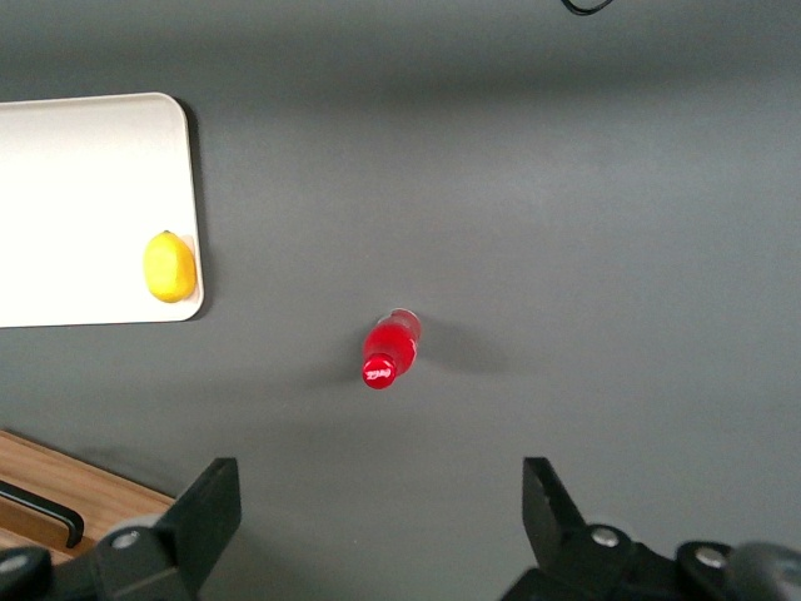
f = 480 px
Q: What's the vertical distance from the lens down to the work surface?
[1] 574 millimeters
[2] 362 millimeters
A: 1
